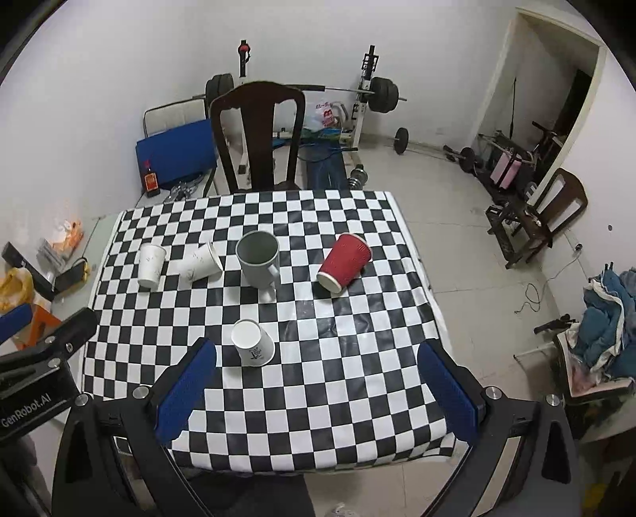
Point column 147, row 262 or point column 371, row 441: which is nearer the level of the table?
point column 371, row 441
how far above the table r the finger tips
350 millimetres
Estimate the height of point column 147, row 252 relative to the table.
67 millimetres
